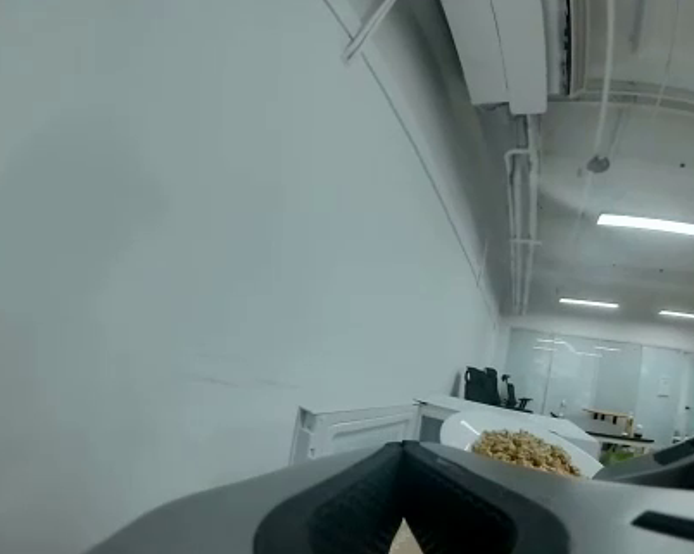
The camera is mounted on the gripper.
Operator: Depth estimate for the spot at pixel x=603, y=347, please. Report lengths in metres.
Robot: 3.305 m
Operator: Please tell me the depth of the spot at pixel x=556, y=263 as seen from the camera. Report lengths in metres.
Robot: 3.698 m
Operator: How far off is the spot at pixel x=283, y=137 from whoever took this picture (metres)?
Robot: 0.653 m
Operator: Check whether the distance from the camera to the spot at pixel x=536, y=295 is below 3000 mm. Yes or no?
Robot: no
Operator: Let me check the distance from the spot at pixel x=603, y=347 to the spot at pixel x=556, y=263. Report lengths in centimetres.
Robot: 193.4 cm
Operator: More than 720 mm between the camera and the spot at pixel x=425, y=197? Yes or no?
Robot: yes
